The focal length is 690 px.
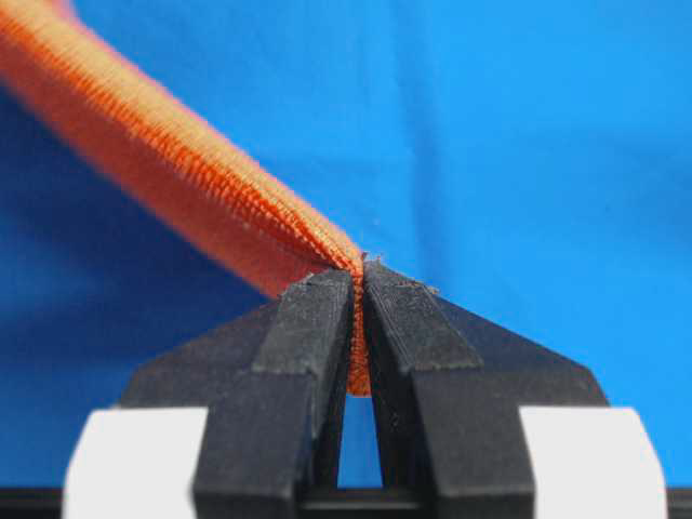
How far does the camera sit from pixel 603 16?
1.139 feet

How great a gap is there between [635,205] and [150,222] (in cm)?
21.7

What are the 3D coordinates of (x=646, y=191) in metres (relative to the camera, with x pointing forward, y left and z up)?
(0.317, -0.144, 0.029)

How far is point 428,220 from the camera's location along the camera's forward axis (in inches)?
11.97

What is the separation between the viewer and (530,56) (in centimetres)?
33.6

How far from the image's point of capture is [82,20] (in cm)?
32.6

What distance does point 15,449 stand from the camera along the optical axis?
0.264 metres

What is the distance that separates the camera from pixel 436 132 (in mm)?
318

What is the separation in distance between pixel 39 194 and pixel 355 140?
141 mm

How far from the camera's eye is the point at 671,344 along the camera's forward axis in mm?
296

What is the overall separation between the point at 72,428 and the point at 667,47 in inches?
12.98

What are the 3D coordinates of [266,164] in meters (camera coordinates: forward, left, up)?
(0.307, 0.030, 0.040)

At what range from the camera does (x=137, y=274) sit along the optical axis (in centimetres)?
28.8

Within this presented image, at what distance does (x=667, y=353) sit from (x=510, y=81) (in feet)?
0.469

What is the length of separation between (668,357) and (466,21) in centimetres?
18.3

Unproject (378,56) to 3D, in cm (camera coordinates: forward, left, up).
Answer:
(32.9, -2.2, 9.5)

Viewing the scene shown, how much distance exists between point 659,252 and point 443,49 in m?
0.138

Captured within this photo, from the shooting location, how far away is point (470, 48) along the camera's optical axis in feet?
1.098
